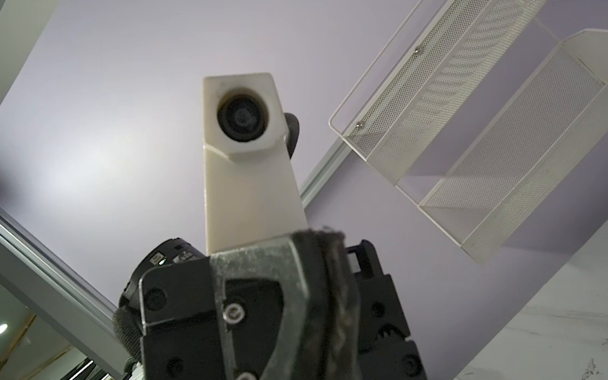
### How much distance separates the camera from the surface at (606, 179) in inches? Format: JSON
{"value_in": 23.0}

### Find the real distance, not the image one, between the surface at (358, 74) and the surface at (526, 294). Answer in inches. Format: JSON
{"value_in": 18.0}

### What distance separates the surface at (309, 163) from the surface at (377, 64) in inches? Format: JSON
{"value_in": 7.5}

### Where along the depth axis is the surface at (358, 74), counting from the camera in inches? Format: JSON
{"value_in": 24.5}

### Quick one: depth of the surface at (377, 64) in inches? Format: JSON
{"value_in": 24.1}

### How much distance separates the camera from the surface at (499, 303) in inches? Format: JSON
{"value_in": 24.5}

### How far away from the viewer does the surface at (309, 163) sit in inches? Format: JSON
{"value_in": 25.4}

